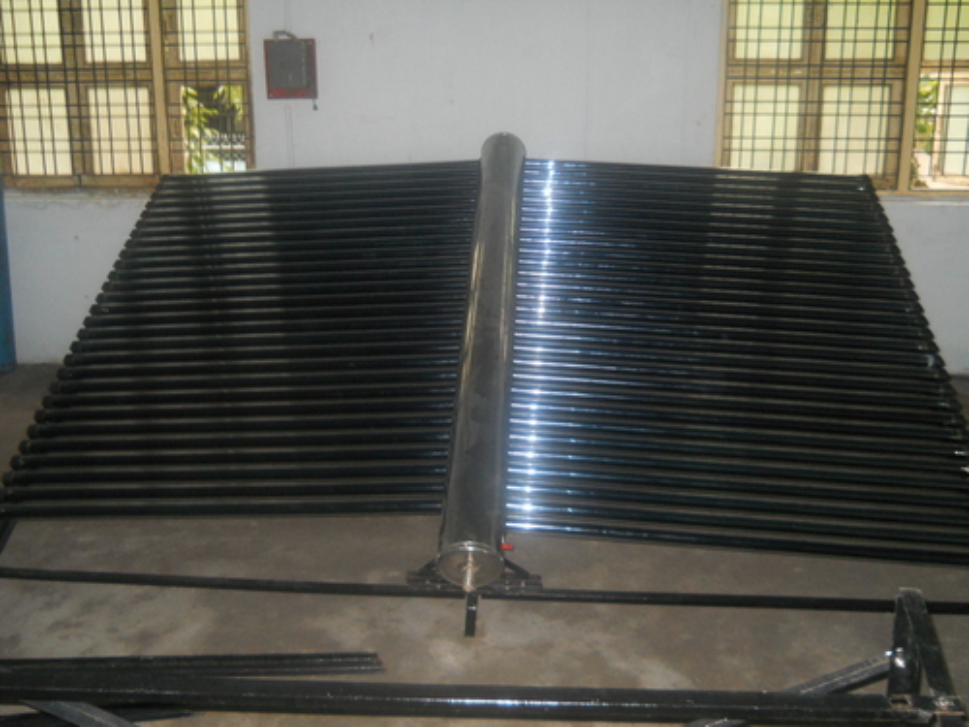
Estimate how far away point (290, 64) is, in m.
6.390
